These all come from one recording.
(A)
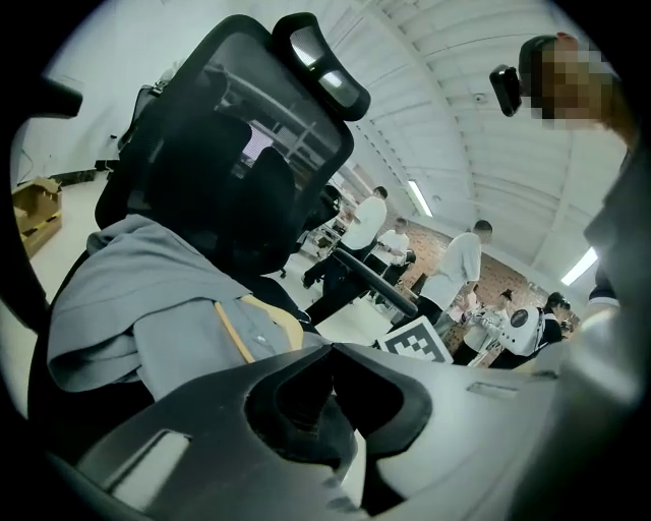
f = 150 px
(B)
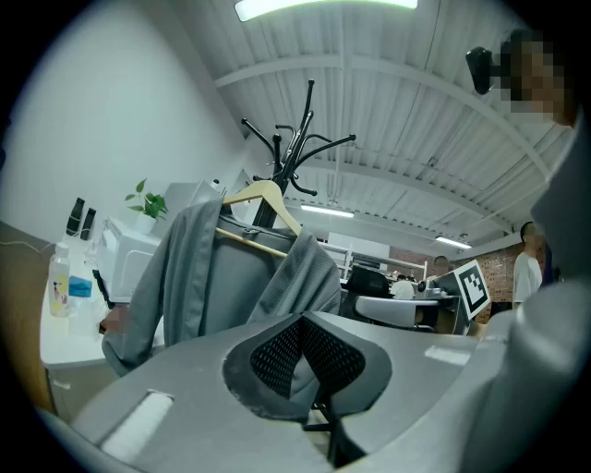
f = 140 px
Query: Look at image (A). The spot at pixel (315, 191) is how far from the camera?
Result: around 412 mm
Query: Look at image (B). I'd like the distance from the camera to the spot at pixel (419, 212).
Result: around 2356 mm
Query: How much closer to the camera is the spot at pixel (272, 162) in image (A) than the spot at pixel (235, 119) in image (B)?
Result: 1164 mm
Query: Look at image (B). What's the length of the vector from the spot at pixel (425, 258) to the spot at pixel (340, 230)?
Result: around 2759 mm
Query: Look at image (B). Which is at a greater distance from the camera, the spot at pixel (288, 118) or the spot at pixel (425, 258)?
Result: the spot at pixel (425, 258)
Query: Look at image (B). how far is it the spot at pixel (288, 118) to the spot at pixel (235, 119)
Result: around 741 mm
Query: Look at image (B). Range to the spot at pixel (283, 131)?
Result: around 1711 mm
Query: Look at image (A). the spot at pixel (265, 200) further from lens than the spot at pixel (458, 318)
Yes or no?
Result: no
